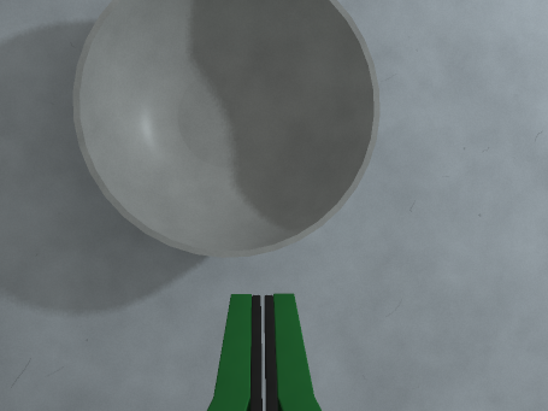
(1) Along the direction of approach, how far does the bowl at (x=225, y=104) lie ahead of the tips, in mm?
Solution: Close to 167 millimetres.
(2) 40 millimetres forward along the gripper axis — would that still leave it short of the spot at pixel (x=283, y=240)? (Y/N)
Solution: Y
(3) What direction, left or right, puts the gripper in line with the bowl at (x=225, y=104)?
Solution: From what I can see, left.
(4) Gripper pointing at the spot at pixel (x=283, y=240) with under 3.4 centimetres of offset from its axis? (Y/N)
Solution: N
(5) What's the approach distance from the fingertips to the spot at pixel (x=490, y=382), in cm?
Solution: I'd say 8.8 centimetres.
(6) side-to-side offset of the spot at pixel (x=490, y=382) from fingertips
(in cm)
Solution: About 14.0 centimetres right, I think.
